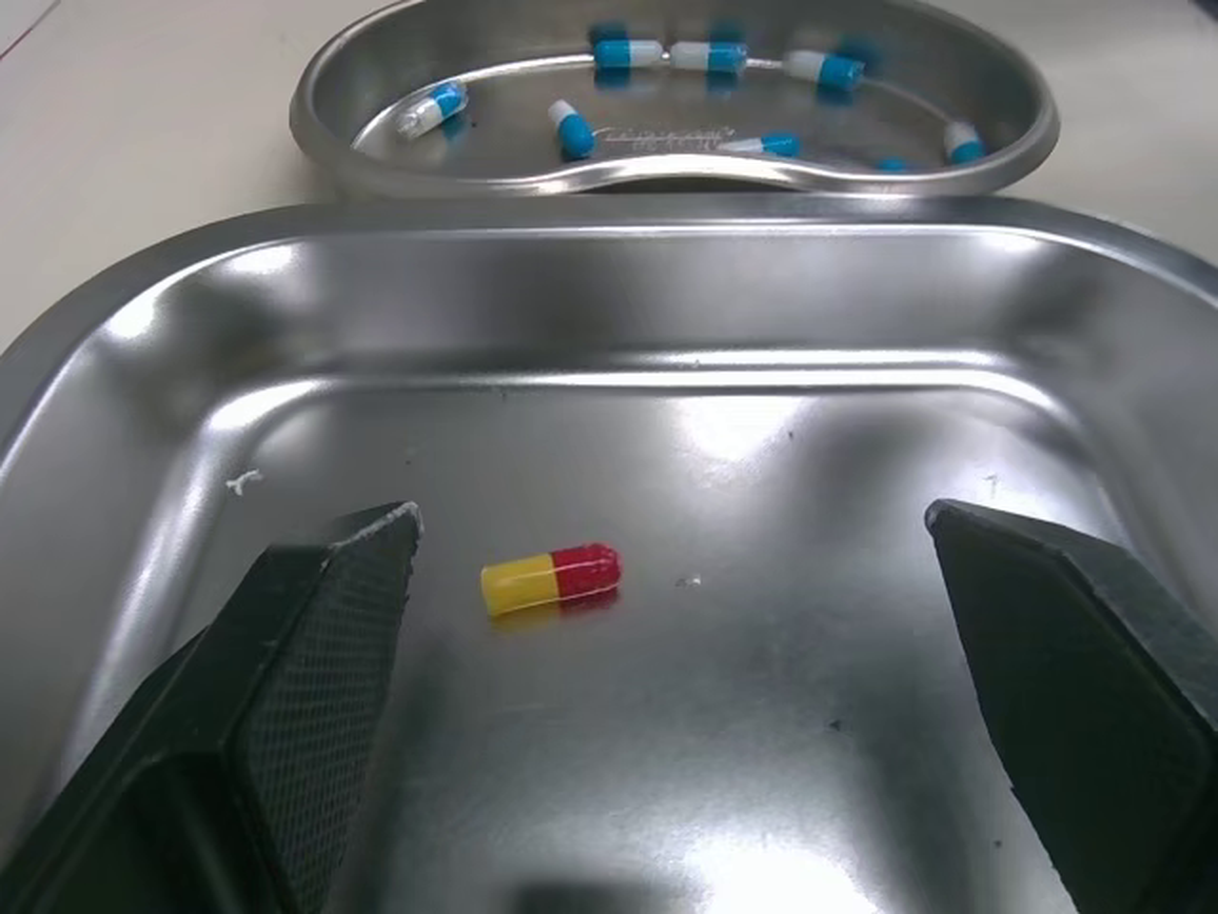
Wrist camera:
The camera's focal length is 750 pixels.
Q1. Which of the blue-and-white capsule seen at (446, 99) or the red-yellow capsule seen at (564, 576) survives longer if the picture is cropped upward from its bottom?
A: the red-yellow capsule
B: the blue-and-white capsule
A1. B: the blue-and-white capsule

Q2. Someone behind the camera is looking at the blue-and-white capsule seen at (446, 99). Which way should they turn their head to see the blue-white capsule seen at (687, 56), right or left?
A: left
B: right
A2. B: right

